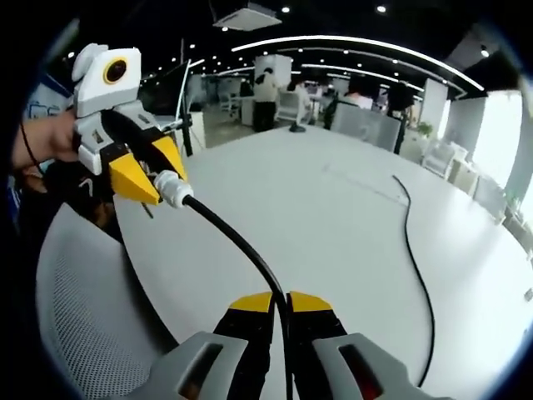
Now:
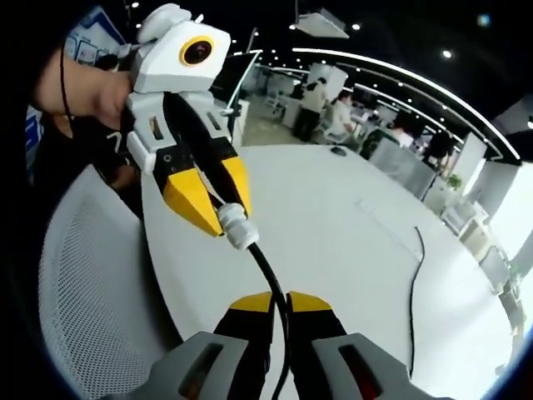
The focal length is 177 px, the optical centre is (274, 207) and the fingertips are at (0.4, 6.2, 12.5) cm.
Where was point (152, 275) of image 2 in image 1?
[139, 287]
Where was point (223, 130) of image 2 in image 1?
[152, 122]
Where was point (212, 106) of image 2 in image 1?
[141, 109]
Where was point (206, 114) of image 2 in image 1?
[137, 116]
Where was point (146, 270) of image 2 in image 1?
[133, 283]
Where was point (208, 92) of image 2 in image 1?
[137, 100]
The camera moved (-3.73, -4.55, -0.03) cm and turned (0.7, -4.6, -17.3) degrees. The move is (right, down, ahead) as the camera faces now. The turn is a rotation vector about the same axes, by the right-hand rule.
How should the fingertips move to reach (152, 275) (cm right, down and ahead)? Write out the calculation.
Match in image 1: (139, 287)
Lens distortion: too large to triangulate
Depth: about 22.9 cm
Right of the camera: about -20.4 cm
Down from the camera: about 11.3 cm
Offset = (right, down, depth) - fingertips = (-20.4, 11.3, 22.9) - (0.4, 6.2, 12.5) = (-20.8, 5.1, 10.4) cm
Between the fingers? no
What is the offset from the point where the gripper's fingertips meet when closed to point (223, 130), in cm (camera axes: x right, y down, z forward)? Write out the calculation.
Match in image 1: (152, 122)
Lens distortion: too large to triangulate
Depth: about 13.7 cm
Right of the camera: about -4.3 cm
Down from the camera: about -6.6 cm
Offset = (right, down, depth) - fingertips = (-4.3, -6.6, 13.7) - (0.4, 6.2, 12.5) = (-4.7, -12.8, 1.2) cm
Between the fingers? no
